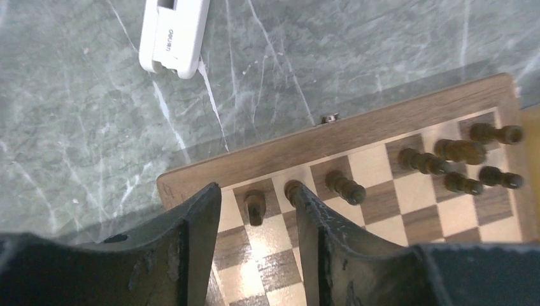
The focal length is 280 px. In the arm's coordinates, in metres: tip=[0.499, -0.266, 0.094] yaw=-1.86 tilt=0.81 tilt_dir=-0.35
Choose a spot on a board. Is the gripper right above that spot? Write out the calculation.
Board: pixel (409, 211)
Where the gripper would land: (255, 171)
Offset right in the picture ~ 0.124 m
Offset up in the picture ~ -0.032 m
Picture right, in the arm's axes = (cos(yaw), sin(yaw)) = (cos(-1.86), sin(-1.86)) = (-0.285, -0.958)
Picture up, in the arm's axes = (-sin(yaw), cos(yaw)) = (0.958, -0.285)
Move = offset right * picture right + offset up * picture up = 0.124 * (-0.285, -0.958) + (-0.032) * (0.958, -0.285) = (-0.066, -0.110) m
New position = tip + move = (0.499, -0.266) + (-0.066, -0.110) = (0.433, -0.376) m
Length of the move = sqrt((-0.066)**2 + (-0.110)**2) = 0.128 m
Lined up (within 0.02 m)? 0.128 >= 0.02, so no
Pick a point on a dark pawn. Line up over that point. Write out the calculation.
Dark pawn: pixel (491, 176)
Where the gripper would land: (255, 171)
Offset right in the picture ~ 0.182 m
Offset up in the picture ~ -0.002 m
Picture right, in the arm's axes = (cos(yaw), sin(yaw)) = (cos(-1.86), sin(-1.86)) = (-0.285, -0.958)
Picture up, in the arm's axes = (-sin(yaw), cos(yaw)) = (0.958, -0.285)
Move = offset right * picture right + offset up * picture up = 0.182 * (-0.285, -0.958) + (-0.002) * (0.958, -0.285) = (-0.054, -0.174) m
New position = tip + move = (0.499, -0.266) + (-0.054, -0.174) = (0.445, -0.440) m
Length of the move = sqrt((-0.054)**2 + (-0.174)**2) = 0.182 m
Lined up to begin with (within 0.02 m)? 0.182 >= 0.02, so no
